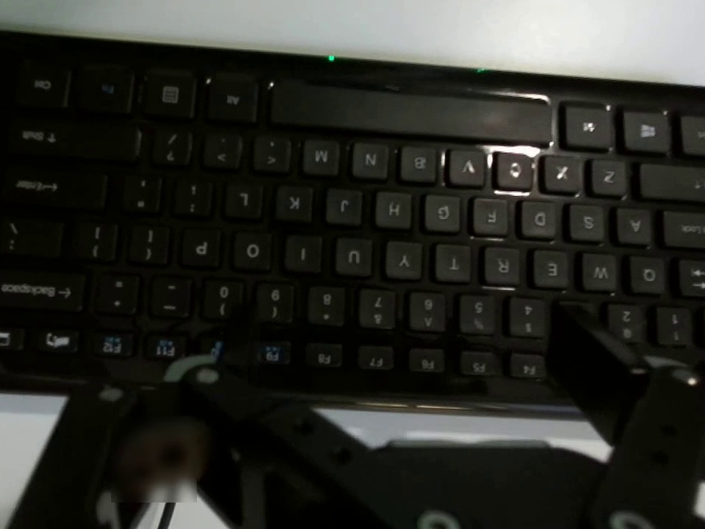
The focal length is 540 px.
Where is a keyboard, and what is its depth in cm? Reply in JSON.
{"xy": [100, 193], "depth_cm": 20.0}
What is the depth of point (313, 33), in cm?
22.8
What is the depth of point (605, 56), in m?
0.23
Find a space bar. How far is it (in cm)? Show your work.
Location: (509, 120)
Edge pixels: (271, 101), (551, 123)
Size in pixels = √((551 − 271)² + (123 − 101)²) = 281 px
Real size ≈ 11.1 cm
Distance = focal length × real size / size in pixels = 540 × 11.1 / 281 = 21.3 cm
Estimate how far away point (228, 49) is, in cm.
21.6
